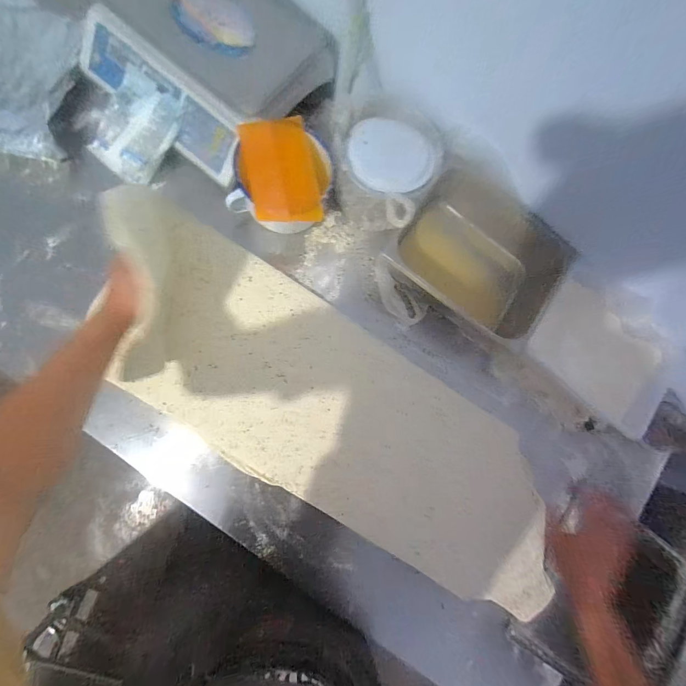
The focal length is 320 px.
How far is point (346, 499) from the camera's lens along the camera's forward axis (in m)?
0.598

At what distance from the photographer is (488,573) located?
647 millimetres

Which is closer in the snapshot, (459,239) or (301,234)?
(301,234)

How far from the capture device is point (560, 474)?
0.699 m

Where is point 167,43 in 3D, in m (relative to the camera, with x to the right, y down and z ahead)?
(-0.296, -0.505, 0.539)

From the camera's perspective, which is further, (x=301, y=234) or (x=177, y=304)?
(x=301, y=234)

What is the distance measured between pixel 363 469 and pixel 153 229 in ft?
1.770

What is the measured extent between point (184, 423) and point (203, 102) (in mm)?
564

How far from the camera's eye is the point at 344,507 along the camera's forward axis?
23.53 inches

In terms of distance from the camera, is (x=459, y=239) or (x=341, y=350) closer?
(x=341, y=350)

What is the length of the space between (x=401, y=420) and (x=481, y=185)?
0.517m

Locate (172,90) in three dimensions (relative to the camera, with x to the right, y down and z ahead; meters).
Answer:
(-0.301, -0.444, 0.563)

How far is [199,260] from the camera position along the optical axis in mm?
593

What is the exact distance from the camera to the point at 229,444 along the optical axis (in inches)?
23.07

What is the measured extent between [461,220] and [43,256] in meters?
0.824

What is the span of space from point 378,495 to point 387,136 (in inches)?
26.55

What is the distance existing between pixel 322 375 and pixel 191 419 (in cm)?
24.8

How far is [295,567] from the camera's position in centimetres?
59.7

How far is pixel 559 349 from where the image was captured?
0.740 meters

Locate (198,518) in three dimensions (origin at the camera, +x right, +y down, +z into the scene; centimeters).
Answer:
(-26.2, 31.8, 58.0)

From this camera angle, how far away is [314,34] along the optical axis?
0.598 m
